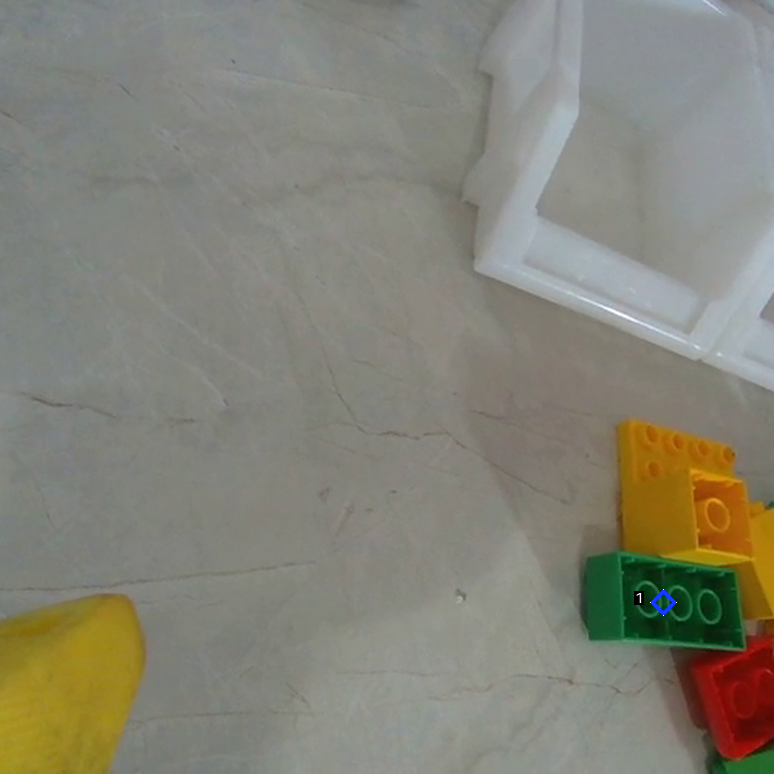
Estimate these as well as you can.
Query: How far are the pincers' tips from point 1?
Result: approximately 17 cm
